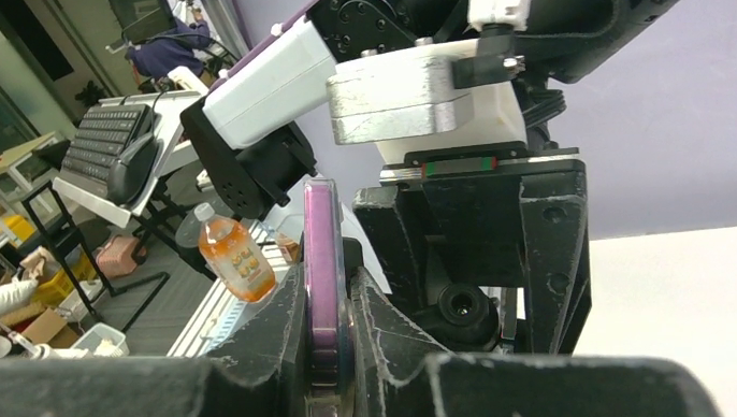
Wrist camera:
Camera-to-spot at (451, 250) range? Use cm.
22.5 cm
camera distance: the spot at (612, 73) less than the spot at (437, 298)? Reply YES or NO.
NO
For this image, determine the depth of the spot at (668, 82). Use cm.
58.9 cm
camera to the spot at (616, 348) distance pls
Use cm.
54.4 cm
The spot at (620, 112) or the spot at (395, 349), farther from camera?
the spot at (620, 112)
